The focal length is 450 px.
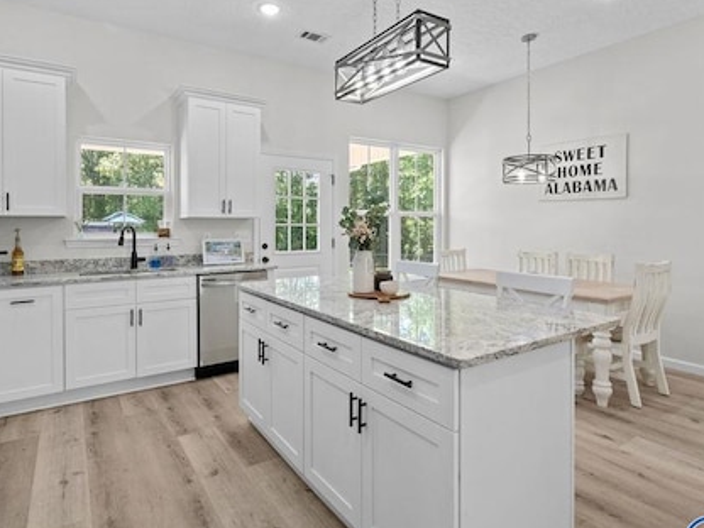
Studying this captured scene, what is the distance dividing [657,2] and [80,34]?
472 centimetres

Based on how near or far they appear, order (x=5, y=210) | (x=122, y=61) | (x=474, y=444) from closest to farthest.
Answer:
(x=474, y=444), (x=5, y=210), (x=122, y=61)

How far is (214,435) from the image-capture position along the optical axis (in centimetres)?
288

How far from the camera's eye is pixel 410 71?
194 centimetres

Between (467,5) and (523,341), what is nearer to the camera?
(523,341)

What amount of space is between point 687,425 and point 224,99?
4.30m

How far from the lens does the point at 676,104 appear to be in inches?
153

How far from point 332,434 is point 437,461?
67 cm

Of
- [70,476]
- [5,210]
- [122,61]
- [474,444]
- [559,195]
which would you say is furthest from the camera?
[559,195]

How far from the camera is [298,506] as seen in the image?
219 cm

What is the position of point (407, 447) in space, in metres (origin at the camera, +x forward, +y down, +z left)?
(1.58, 0.61, -0.19)

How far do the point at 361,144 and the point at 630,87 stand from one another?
2826mm

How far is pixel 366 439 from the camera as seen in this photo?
1.78m

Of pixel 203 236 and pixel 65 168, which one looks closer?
pixel 65 168

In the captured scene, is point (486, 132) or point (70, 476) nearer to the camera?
point (70, 476)

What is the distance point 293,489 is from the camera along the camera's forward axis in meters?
2.32

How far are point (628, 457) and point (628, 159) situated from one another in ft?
9.32

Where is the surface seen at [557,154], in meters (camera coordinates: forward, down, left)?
(4.71, -1.18, -2.18)

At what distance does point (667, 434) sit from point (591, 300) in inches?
35.0

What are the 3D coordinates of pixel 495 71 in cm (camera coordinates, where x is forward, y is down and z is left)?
(498, -221, -163)

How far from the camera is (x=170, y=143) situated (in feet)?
13.5

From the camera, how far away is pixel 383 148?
5621mm

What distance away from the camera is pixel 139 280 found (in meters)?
3.50
